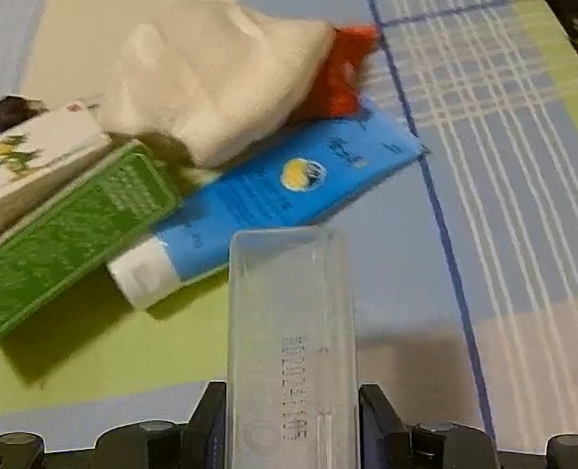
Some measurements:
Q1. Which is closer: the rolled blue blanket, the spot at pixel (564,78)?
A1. I can't see the rolled blue blanket here.

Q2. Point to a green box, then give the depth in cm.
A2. (49,248), 23.3 centimetres

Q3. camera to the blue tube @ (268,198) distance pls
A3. About 26.4 centimetres.

